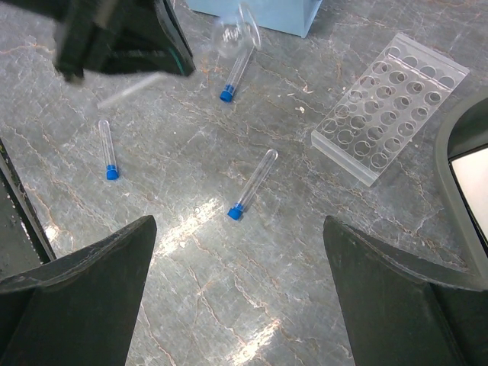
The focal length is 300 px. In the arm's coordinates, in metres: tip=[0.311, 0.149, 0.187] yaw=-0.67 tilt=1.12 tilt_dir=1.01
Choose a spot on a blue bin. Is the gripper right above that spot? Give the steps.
Blue bin: at (290, 17)
Going straight down, the gripper lands at: (277, 242)
Gap right in the image ≈ 0.029 m
Gap up in the image ≈ 0.241 m
Image right, in the arm's axes = (cos(yaw), sin(yaw)) = (cos(-0.67), sin(-0.67)) = (0.784, -0.621)
Image up, in the arm's axes = (-sin(yaw), cos(yaw)) = (0.621, 0.784)
Move = gap right × image right + gap up × image up = 0.029 × (0.784, -0.621) + 0.241 × (0.621, 0.784) = (0.172, 0.171) m
Target = tip + move = (0.311, 0.149) + (0.172, 0.171) = (0.483, 0.320) m
Distance to move = √(0.172² + 0.171²) = 0.243 m
Lined up (within 0.02 m)? 0.243 ≥ 0.02, so no
